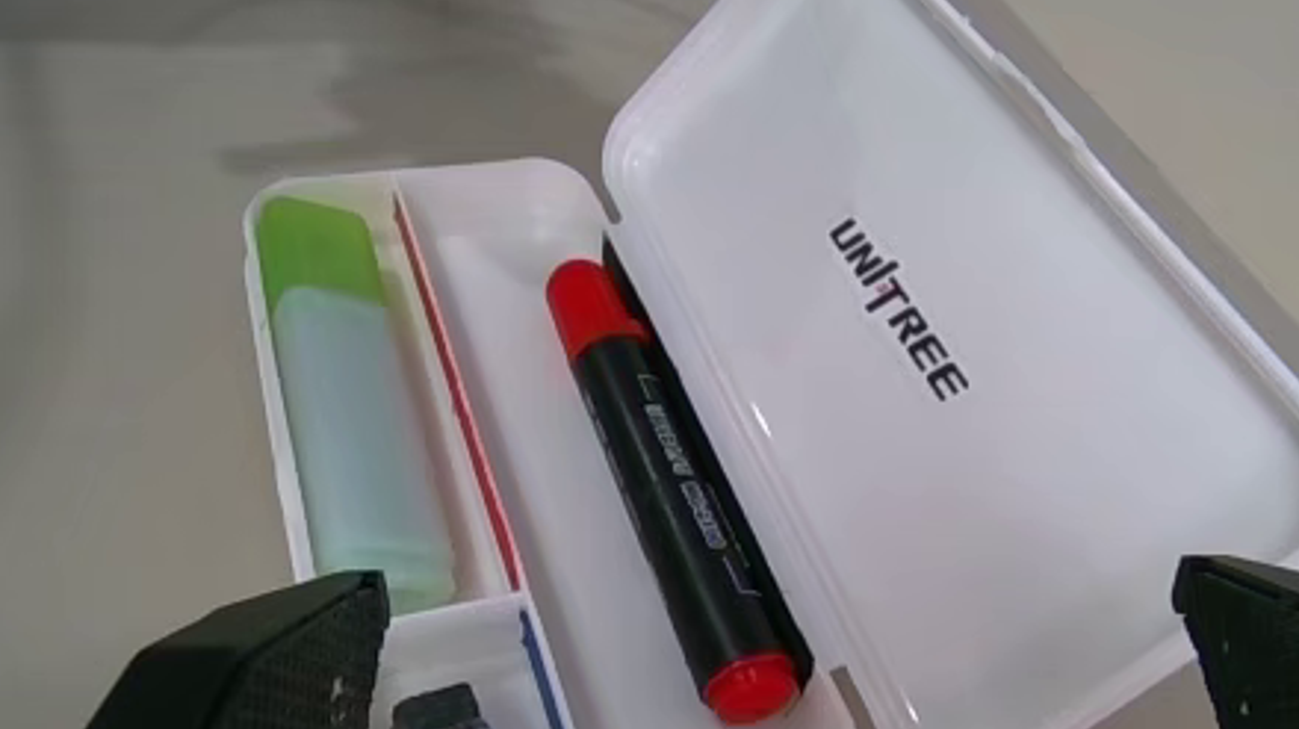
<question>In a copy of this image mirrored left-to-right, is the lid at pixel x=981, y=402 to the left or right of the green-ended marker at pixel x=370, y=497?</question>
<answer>left</answer>
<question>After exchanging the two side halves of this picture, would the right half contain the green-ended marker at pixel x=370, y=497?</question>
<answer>yes</answer>
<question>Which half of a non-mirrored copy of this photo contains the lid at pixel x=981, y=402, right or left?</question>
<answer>right</answer>
